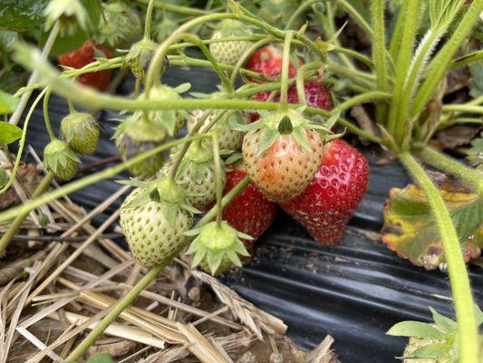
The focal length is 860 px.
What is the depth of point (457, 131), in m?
0.43
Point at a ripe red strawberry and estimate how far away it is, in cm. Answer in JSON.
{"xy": [332, 192], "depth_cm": 34.9}
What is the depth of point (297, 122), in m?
0.31
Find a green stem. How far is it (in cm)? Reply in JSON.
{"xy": [144, 282], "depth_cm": 32.1}
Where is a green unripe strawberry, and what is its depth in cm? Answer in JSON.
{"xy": [156, 221], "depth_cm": 32.1}
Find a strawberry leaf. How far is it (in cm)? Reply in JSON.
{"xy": [423, 229], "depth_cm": 35.9}
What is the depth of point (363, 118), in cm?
42.3
